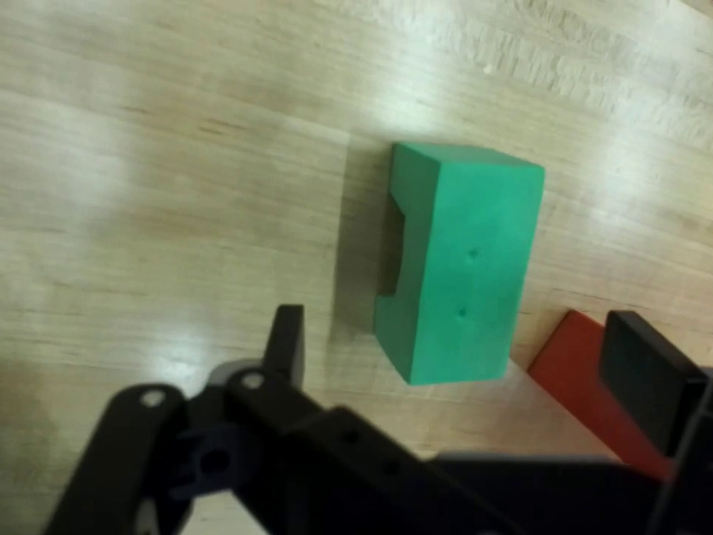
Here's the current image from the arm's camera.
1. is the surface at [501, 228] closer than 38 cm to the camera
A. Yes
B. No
A.
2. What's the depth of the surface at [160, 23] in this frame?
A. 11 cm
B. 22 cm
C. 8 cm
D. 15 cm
D.
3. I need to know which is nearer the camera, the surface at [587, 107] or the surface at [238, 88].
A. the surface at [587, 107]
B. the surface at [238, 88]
B.
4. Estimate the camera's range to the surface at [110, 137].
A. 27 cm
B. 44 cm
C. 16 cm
C.
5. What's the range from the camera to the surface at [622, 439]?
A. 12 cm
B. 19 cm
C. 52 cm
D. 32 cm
B.
